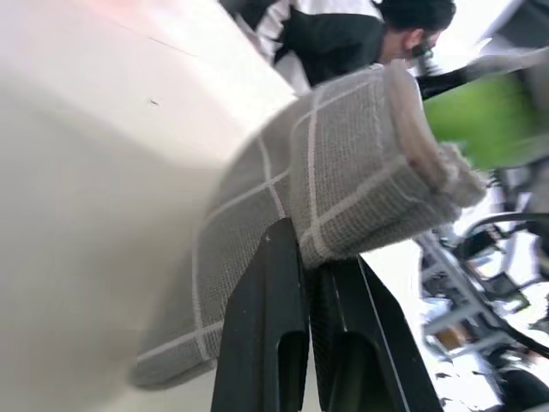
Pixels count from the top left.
**Question:** How far from the camera would you say the plaid fabric at x=344, y=172 is?
**Answer:** The plaid fabric at x=344, y=172 sits about 7.1 cm away.

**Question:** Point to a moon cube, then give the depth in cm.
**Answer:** I can't see the moon cube here.

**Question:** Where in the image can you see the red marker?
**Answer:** No red marker in view, so I can't say.

